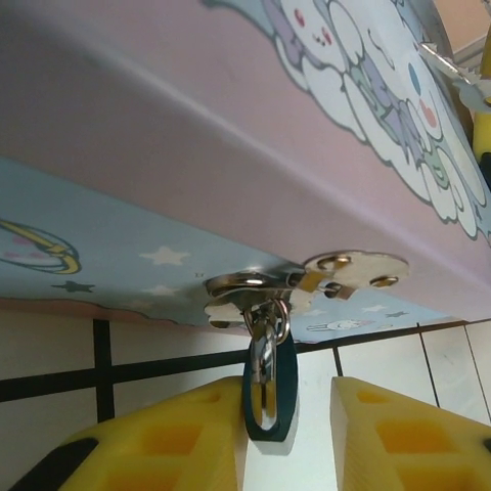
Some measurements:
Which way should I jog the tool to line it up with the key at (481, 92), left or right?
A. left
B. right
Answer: B
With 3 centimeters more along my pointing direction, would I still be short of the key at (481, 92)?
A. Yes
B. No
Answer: A
